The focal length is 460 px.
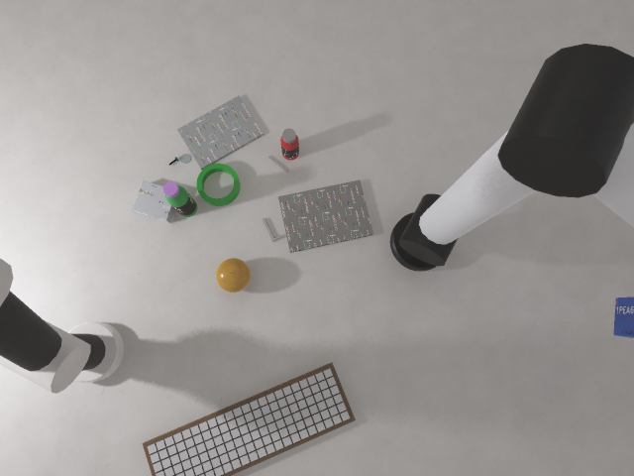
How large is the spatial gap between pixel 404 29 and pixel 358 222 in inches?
21.51

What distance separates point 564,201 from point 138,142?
1.050m

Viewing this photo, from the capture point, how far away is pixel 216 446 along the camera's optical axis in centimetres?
95.8

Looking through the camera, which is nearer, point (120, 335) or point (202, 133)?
point (120, 335)

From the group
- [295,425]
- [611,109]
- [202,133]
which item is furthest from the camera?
[202,133]

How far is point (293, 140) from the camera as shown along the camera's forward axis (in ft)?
3.363

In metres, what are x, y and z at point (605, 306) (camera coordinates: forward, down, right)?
(1.054, 0.160, 0.669)

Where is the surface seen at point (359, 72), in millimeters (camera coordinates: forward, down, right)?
(1169, -424, 108)

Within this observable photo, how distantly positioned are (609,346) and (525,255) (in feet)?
0.892

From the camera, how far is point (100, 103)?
3.722 feet

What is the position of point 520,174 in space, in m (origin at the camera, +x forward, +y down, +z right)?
(0.494, -0.069, 0.221)

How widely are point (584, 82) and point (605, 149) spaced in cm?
6.7

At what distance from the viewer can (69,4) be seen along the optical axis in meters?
1.193

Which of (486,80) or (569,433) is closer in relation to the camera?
(569,433)

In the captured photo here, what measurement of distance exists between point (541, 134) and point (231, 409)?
32.27 inches

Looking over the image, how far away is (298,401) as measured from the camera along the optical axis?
98.1 centimetres

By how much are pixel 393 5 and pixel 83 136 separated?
86.7cm

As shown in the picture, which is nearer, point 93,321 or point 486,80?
point 93,321

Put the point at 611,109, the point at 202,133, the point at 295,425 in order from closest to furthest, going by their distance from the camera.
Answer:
the point at 611,109 < the point at 295,425 < the point at 202,133

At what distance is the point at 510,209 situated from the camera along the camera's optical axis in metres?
1.100

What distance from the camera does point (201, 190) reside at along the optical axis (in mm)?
1067

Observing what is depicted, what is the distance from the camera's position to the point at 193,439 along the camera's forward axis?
95.9cm

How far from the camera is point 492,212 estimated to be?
66.2 cm
